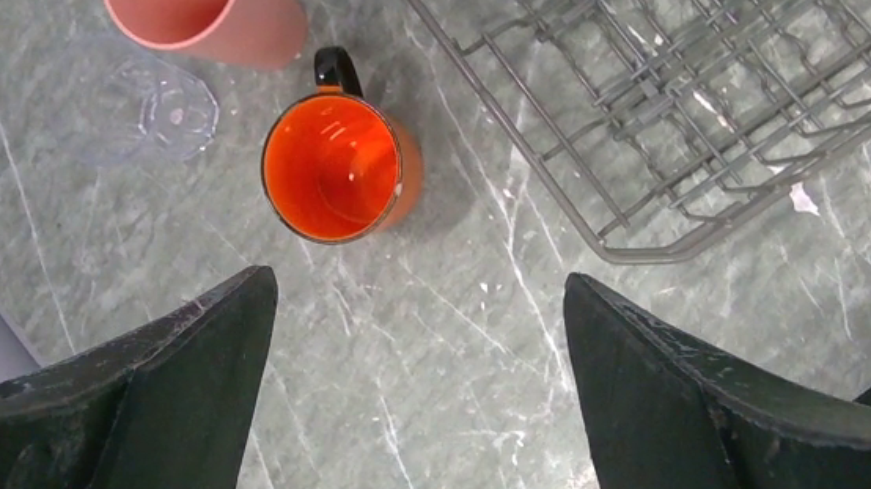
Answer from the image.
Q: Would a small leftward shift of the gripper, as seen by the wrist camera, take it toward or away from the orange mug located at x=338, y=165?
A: toward
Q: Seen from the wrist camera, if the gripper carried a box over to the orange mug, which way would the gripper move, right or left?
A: left
